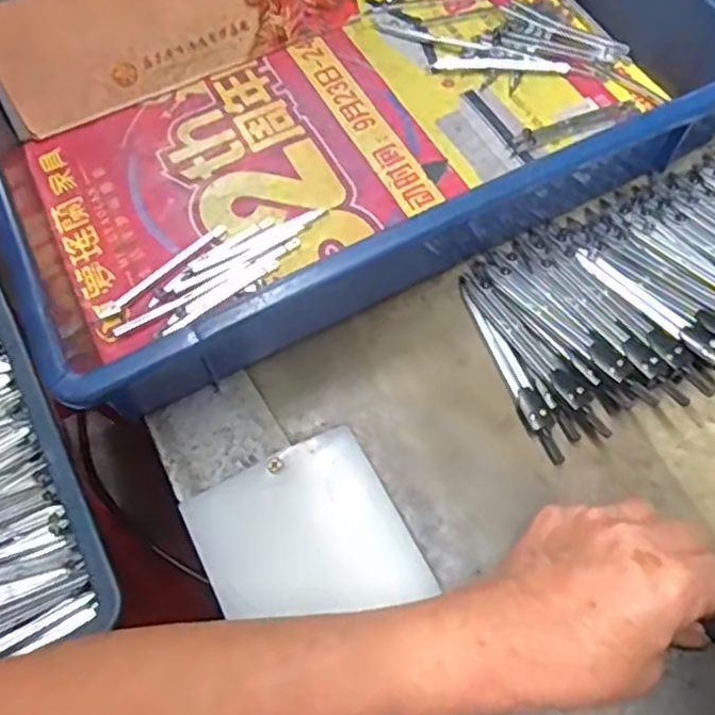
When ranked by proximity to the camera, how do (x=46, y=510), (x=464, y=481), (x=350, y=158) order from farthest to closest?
1. (x=46, y=510)
2. (x=350, y=158)
3. (x=464, y=481)

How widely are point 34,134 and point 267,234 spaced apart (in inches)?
6.97

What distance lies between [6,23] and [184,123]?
0.116 metres

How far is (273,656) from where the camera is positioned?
0.273m

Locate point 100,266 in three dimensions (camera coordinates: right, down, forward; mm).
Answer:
(-152, -54, 412)

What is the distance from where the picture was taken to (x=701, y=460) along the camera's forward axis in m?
0.364

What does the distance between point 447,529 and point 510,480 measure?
41mm

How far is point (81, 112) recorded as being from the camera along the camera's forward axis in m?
0.456

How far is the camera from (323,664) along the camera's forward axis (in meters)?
0.273

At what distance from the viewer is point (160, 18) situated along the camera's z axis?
1.451 feet

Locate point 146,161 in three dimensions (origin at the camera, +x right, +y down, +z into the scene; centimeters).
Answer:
(-13.7, -12.7, 44.6)

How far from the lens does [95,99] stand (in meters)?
0.455

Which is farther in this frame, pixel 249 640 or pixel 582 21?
pixel 582 21

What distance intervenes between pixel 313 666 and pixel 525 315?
209 mm

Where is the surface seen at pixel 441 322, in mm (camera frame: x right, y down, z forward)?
(48, -21, 400)

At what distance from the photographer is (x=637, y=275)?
1.267 feet

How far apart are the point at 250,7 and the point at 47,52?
135mm

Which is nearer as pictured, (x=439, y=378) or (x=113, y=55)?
(x=439, y=378)

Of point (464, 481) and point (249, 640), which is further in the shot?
point (464, 481)

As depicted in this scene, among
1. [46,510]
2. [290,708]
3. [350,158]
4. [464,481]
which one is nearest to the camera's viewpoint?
[290,708]

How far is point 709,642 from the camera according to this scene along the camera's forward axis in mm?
324

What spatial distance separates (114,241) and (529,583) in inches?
11.69

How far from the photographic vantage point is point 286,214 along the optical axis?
427mm
